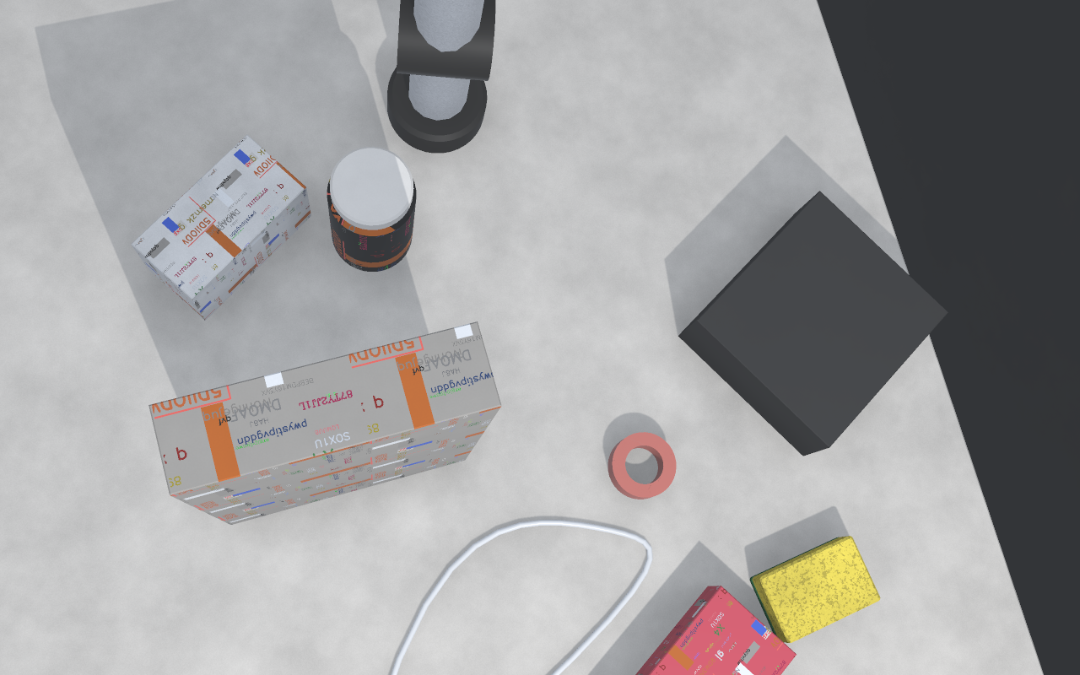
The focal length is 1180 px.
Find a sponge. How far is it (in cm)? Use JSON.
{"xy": [814, 589], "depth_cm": 95.4}
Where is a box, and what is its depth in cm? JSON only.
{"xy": [327, 425], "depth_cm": 67.1}
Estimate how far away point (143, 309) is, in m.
0.958
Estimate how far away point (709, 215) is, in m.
1.043
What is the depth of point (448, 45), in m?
0.855
